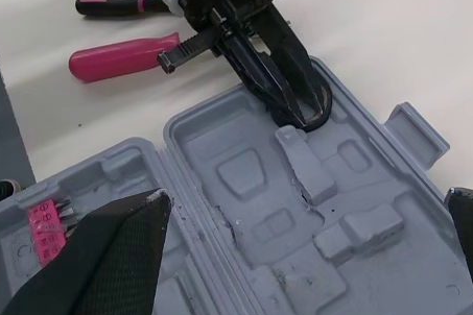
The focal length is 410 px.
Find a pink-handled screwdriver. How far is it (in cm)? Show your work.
Position in the image: (124, 57)
Endpoints: (122, 43), (128, 73)
Size in pixels = √((128 - 122)² + (73 - 43)²) = 31 px
Actual size ≈ 2.3 cm
Distance = focal length · actual size / size in pixels = 410 · 2.3 / 31 = 30.4 cm
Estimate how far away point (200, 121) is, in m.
0.269
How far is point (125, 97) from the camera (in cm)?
29.8
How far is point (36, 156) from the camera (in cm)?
27.9
